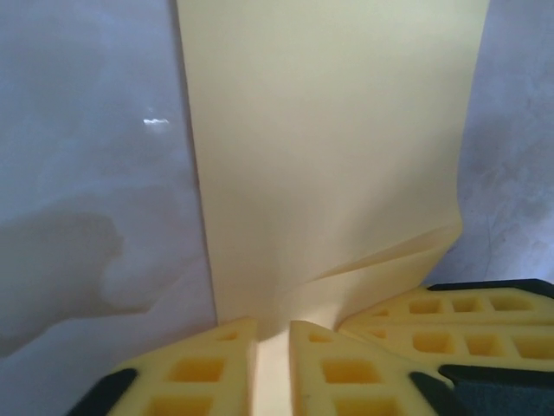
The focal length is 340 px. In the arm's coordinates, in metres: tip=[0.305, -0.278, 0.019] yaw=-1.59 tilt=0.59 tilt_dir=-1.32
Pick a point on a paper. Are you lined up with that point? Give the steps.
Paper: at (329, 156)
Where the gripper would land: (266, 327)
Gap right in the image ~ 0.018 m
Gap up in the image ~ 0.047 m
Image right, in the arm's axes = (cos(yaw), sin(yaw)) = (cos(-1.59), sin(-1.59)) = (-0.019, -1.000)
Image up, in the arm's axes = (-sin(yaw), cos(yaw)) = (1.000, -0.019)
Move = gap right * image right + gap up * image up = 0.018 * (-0.019, -1.000) + 0.047 * (1.000, -0.019) = (0.047, -0.019) m
Goal = tip + move = (0.305, -0.278) + (0.047, -0.019) = (0.352, -0.297) m
Length of the move = sqrt(0.047**2 + (-0.019)**2) = 0.051 m
Lined up (within 0.02 m)? 0.051 >= 0.02, so no
